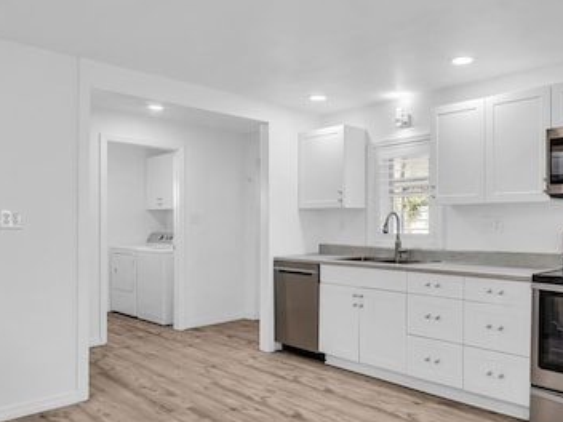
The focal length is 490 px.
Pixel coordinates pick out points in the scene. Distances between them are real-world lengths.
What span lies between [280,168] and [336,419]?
2.57m

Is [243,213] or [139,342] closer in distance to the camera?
[139,342]

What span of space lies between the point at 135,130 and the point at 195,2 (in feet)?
9.97

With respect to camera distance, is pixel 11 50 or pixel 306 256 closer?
pixel 11 50

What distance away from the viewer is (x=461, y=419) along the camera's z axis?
9.80ft

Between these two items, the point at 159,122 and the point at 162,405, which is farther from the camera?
the point at 159,122

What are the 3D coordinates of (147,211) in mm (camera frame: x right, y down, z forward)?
(-1898, 15, 7570)

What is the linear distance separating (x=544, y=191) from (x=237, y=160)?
4052 mm

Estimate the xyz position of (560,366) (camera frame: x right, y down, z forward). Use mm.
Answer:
(1624, 909, 2669)

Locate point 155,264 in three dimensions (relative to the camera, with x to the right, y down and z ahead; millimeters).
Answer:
(-1471, 648, 6221)

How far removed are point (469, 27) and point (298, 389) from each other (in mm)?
2739

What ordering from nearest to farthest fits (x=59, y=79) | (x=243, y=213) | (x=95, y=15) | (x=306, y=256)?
(x=95, y=15)
(x=59, y=79)
(x=306, y=256)
(x=243, y=213)

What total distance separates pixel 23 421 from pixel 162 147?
3.19 m

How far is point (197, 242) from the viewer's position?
599 cm

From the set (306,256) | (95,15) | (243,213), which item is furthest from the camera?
(243,213)

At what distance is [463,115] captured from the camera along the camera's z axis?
11.7 feet

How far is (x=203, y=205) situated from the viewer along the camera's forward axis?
6080 millimetres

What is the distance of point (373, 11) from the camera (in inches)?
106

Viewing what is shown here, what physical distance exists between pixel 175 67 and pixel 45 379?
2360 mm

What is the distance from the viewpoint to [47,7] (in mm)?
2888

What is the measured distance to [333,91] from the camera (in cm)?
432

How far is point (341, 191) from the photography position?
456 centimetres

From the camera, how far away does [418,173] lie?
14.3ft
